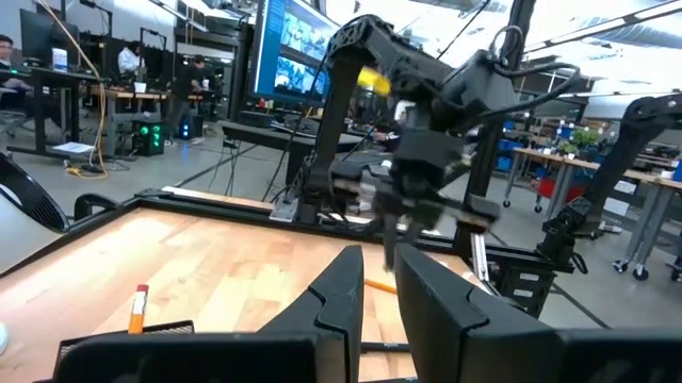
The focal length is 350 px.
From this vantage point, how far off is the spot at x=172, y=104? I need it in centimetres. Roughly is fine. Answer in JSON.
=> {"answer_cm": 488}
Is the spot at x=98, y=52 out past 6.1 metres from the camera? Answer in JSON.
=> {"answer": false}
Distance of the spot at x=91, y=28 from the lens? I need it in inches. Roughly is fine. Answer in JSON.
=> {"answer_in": 155}
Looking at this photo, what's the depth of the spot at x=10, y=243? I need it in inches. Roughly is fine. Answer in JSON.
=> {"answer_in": 11}
